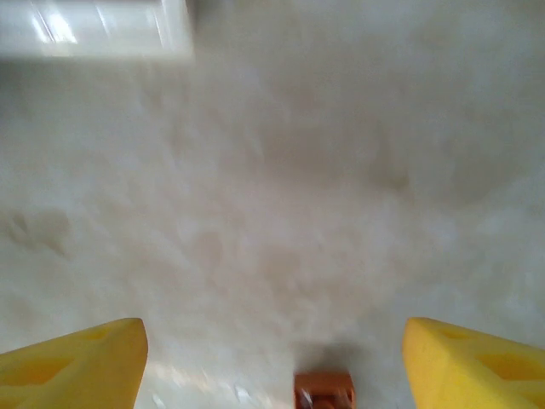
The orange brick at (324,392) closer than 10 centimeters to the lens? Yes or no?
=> No.
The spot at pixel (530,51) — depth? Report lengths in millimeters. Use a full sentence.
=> The depth of the spot at pixel (530,51) is 187 millimeters.
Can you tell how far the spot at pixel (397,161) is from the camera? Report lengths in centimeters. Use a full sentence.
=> The spot at pixel (397,161) appears at a camera distance of 19.2 centimeters.
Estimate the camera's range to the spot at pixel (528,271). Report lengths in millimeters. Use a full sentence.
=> From the viewpoint of this photo, the spot at pixel (528,271) is 186 millimeters away.
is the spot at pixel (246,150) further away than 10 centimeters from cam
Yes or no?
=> Yes.
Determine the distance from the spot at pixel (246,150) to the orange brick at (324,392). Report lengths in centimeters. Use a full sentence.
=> A string stretched from the spot at pixel (246,150) to the orange brick at (324,392) would measure 13.9 centimeters.
